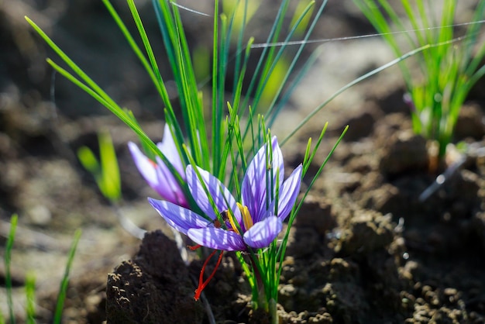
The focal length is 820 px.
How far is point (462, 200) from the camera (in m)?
0.49
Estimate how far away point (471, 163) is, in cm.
51.7
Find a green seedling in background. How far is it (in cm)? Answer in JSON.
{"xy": [103, 167], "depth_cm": 56.2}
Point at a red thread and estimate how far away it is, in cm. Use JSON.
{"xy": [208, 279], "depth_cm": 36.8}
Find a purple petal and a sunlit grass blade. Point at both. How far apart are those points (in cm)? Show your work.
Purple petal: pixel (260, 181), depth ≈ 37.2 cm
Sunlit grass blade: pixel (350, 85), depth ≈ 38.5 cm
Difference across the image ≈ 6.1 cm
Depth difference = 38.5 - 37.2 = 1.3 cm
Distance = √(difference across the image² + depth difference²) = √(6.1² + 1.3²) = 6.2 cm
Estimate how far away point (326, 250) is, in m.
0.44
